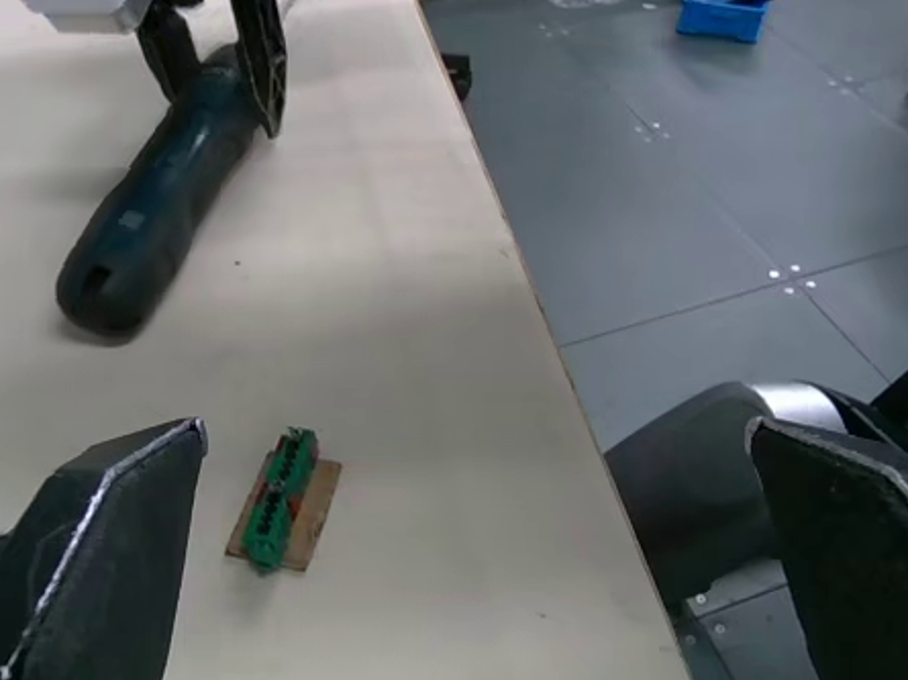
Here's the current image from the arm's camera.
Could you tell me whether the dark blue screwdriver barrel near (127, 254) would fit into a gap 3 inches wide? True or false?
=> true
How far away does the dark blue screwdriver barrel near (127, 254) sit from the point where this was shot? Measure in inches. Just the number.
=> 11.8
